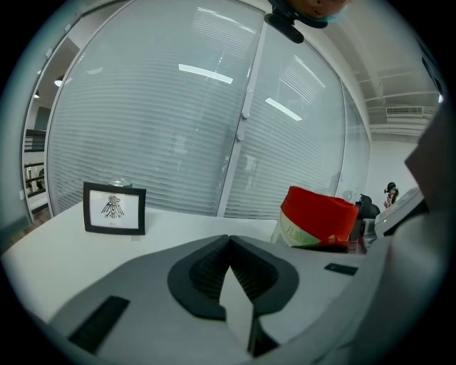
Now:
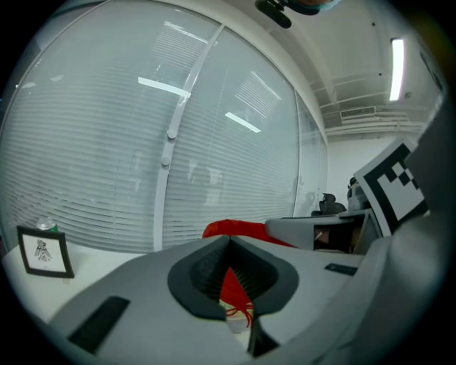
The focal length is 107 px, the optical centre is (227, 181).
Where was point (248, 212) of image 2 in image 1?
hidden
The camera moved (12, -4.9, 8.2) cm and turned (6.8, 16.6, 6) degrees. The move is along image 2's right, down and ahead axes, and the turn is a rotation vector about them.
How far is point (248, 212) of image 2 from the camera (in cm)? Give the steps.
In image 1: hidden, so can't triangulate
Depth by eye ≈ 57.0 cm
